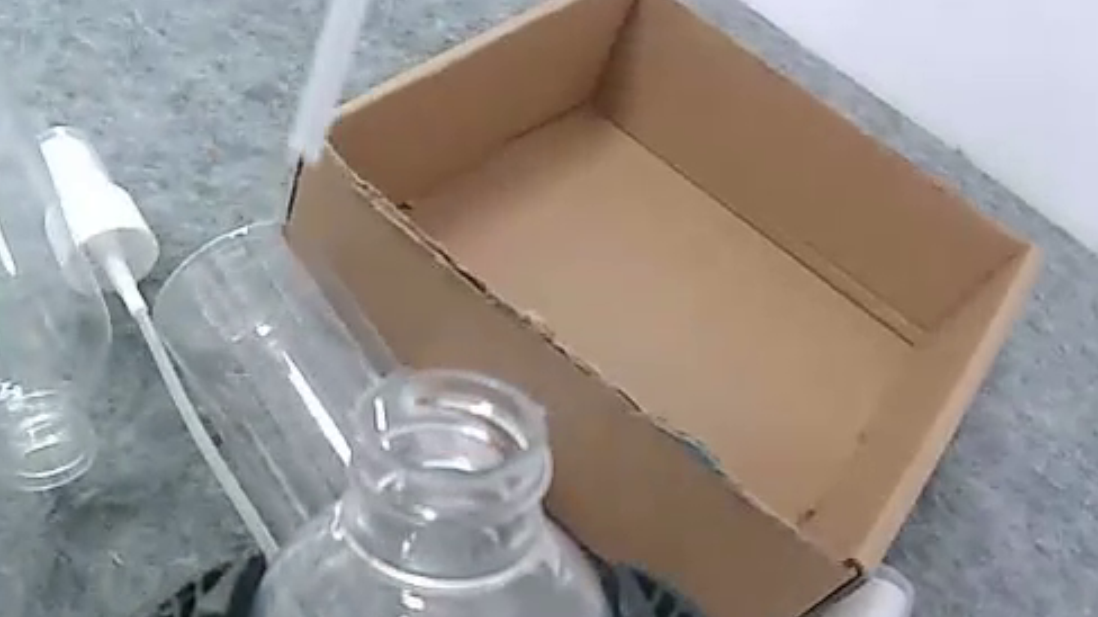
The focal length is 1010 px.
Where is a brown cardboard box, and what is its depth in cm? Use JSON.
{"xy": [689, 266], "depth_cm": 33.5}
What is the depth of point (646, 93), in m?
0.352
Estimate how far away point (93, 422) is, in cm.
23.6
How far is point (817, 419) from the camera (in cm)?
30.8
